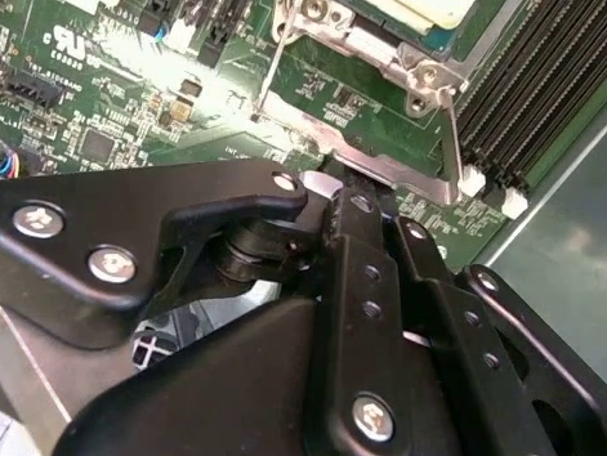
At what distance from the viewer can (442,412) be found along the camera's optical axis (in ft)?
0.26

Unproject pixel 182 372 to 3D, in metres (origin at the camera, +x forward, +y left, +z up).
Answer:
(0.065, 0.015, -0.018)

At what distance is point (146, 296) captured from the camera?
71 millimetres

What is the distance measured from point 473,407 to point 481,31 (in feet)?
0.46

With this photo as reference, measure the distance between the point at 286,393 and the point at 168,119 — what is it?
147 mm

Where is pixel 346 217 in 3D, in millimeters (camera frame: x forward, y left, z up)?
(121, -10, 3)

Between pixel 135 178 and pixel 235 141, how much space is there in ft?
0.36

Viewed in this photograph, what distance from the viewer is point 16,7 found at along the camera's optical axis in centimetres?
17.3

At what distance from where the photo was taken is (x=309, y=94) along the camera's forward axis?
18.7 cm

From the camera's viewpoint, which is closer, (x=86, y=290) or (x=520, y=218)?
(x=86, y=290)

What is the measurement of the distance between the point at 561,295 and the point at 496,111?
70 mm

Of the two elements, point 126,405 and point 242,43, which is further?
point 242,43

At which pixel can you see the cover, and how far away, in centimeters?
(370, 41), 17.0 centimeters

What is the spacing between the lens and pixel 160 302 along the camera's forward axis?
9.6 cm

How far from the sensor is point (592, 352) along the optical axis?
155 millimetres

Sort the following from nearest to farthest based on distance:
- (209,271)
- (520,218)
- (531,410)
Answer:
(531,410) < (209,271) < (520,218)

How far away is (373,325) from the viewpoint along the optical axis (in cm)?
8.0

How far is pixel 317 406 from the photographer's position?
6.4 centimetres
